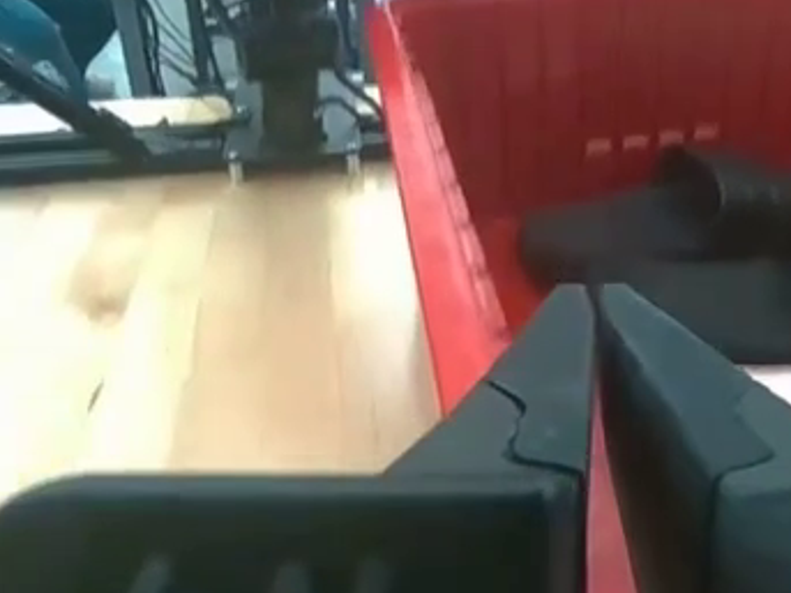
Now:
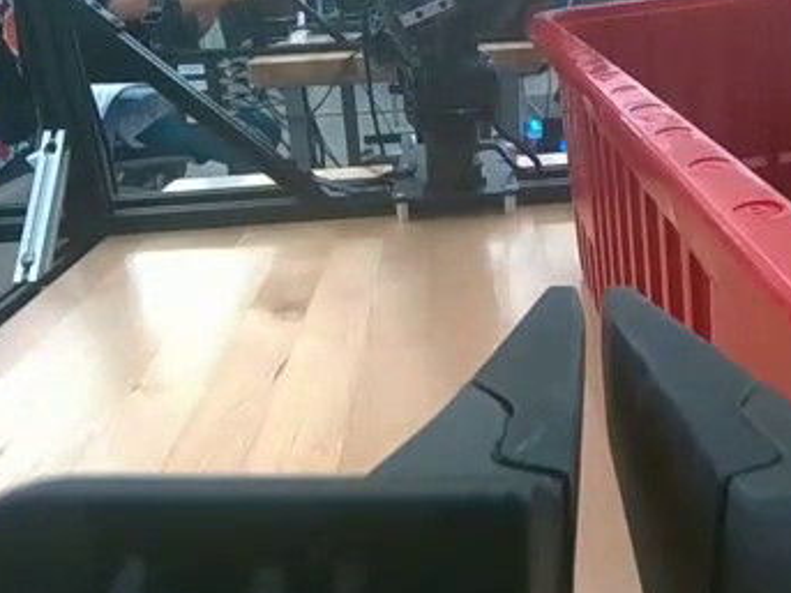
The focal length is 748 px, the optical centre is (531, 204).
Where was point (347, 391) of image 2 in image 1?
[170, 420]
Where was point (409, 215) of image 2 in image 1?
[243, 177]
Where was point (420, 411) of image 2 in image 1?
[248, 446]
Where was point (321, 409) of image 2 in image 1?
[142, 446]
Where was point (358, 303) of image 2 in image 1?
[183, 298]
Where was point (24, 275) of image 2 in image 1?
out of view
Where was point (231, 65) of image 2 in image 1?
out of view
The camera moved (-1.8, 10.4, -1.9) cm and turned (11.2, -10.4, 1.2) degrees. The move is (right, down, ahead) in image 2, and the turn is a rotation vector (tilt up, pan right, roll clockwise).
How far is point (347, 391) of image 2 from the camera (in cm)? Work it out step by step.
Match in image 1: (170, 420)
Lens distortion: small
With the camera's turn undone = (170, 420) rotated by (-11.2, 10.4, -1.2) degrees = (311, 575)
Shift in y = 575 - 391 = 184 px
Pixels from centre = 575 - 204 = 371 px
Depth = (focal length * move down - pixels from centre * move ahead) / shift = (748 * 10.4 - 371 * (-1.9)) / 184 = (7779.2 - (-704.9)) / 184 = 8484.1 / 184 = 46.1 cm
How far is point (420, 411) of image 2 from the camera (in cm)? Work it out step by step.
Match in image 1: (248, 446)
Lens distortion: small
With the camera's turn undone = (248, 446) rotated by (-11.2, 10.4, -1.2) degrees = (385, 608)
Shift in y = 608 - 411 = 197 px
Pixels from centre = 608 - 204 = 404 px
Depth = (focal length * move down - pixels from centre * move ahead) / shift = (748 * 10.4 - 404 * (-1.9)) / 197 = (7779.2 - (-767.6)) / 197 = 8546.8 / 197 = 43.4 cm
